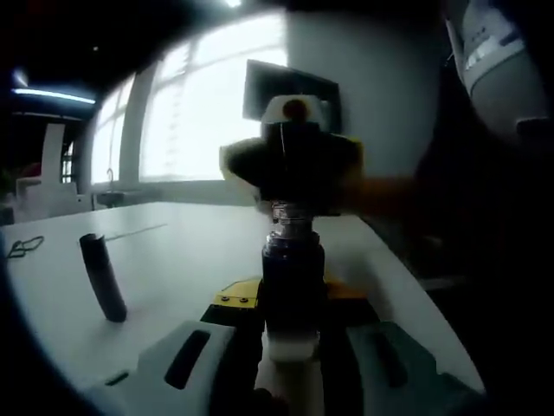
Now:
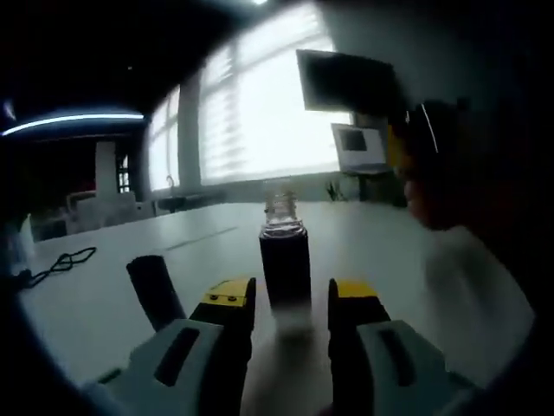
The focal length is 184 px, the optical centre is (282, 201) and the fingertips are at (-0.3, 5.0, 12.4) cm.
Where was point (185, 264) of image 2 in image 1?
[124, 255]
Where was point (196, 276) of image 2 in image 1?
[134, 266]
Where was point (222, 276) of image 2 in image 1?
[160, 268]
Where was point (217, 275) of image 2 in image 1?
[154, 266]
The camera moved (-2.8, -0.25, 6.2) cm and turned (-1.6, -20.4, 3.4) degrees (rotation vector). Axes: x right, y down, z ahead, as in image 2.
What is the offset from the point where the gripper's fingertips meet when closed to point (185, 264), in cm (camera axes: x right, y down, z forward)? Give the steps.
Same point in image 1: (124, 255)
Lens distortion: too large to triangulate
Depth by eye ≈ 27.1 cm
Right of the camera ≈ -16.7 cm
Down from the camera ≈ 10.8 cm
From the fingertips = (right, down, depth) - fingertips = (-16.7, 10.8, 27.1) - (-0.3, 5.0, 12.4) = (-16.4, 5.8, 14.7) cm
Would closing now pinch that exact spot? no
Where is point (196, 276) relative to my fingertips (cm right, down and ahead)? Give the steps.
Same point in image 1: (134, 266)
Lens distortion: too large to triangulate
Depth by eye ≈ 22.9 cm
Right of the camera ≈ -12.4 cm
Down from the camera ≈ 10.8 cm
From the fingertips = (right, down, depth) - fingertips = (-12.4, 10.8, 22.9) - (-0.3, 5.0, 12.4) = (-12.1, 5.8, 10.5) cm
Would closing now pinch that exact spot? no
